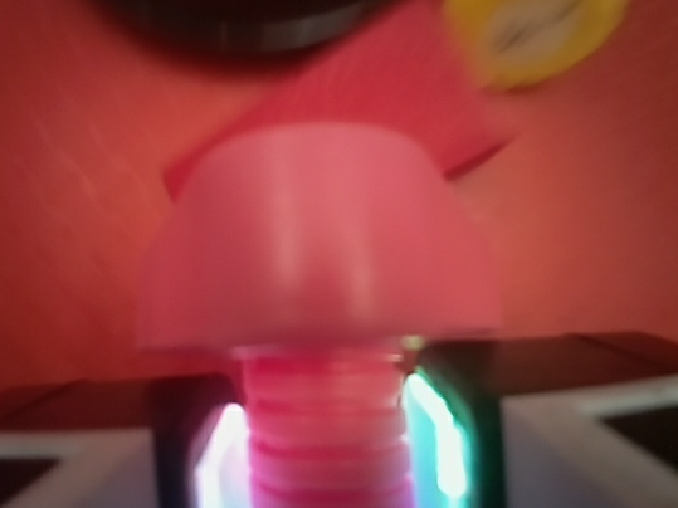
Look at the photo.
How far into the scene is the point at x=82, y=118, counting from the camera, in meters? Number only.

0.088

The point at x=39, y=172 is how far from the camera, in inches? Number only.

3.4

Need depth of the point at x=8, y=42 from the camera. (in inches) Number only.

3.4

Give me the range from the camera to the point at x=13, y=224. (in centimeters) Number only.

8.5

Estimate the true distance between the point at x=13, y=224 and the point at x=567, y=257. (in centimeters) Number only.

13.0

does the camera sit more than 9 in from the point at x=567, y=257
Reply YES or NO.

NO

